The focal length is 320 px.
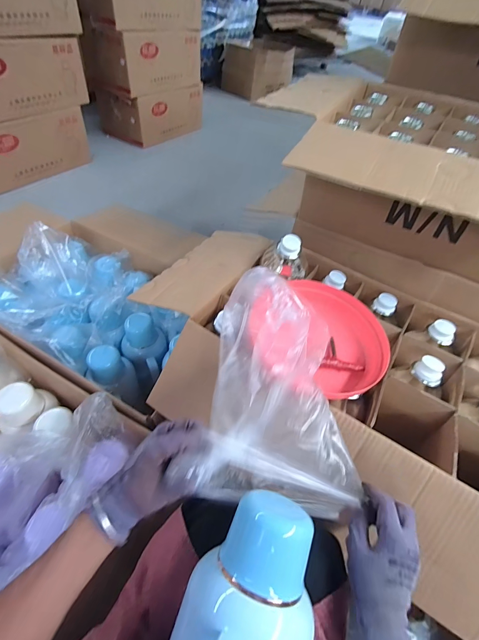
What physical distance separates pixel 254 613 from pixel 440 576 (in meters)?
0.292

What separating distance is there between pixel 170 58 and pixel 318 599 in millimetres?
2646

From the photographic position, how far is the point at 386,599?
32.8 centimetres

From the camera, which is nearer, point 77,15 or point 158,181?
point 77,15

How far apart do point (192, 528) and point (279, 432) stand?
195 mm

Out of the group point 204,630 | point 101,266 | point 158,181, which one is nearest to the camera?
point 204,630

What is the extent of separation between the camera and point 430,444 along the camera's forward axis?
22.07 inches

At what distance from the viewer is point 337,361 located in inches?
20.57

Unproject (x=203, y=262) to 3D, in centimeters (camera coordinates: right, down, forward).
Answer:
(-8.4, -13.5, 75.2)

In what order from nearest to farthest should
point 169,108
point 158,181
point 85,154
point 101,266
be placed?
1. point 101,266
2. point 85,154
3. point 169,108
4. point 158,181

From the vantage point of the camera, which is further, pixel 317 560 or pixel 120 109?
pixel 120 109

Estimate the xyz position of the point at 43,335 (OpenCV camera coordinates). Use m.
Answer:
(-0.514, 0.041, 0.838)

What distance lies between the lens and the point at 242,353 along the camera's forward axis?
47.2 centimetres

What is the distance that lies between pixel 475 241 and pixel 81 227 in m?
1.132

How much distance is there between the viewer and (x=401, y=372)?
1.982 feet

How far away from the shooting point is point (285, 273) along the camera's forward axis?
2.344 feet

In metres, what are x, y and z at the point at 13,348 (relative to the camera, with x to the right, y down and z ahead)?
(-0.528, 0.067, 0.747)

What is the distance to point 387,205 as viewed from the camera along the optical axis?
760 millimetres

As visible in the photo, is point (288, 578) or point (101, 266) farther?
point (101, 266)

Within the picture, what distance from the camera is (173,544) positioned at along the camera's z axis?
41.9cm

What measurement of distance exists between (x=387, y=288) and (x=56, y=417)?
781 millimetres

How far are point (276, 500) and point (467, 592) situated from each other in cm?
32.6

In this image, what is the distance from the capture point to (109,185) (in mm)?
2219
